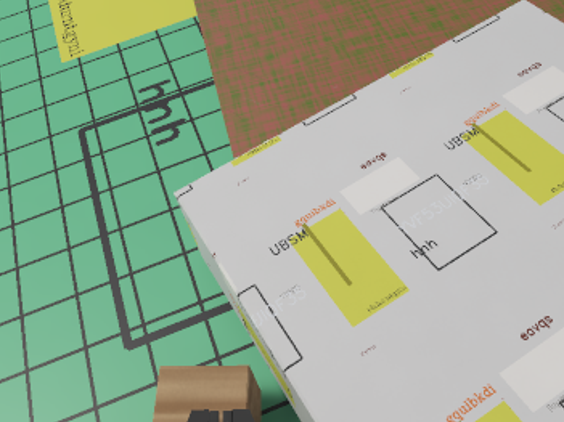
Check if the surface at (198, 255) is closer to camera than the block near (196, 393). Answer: no
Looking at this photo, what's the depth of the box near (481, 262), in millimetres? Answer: Close to 148 mm.
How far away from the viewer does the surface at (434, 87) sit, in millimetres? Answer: The depth is 180 mm.
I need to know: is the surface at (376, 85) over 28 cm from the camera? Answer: no
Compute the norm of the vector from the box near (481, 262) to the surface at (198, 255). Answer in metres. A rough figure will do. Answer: It's about 0.10 m.
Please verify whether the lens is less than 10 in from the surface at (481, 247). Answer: yes
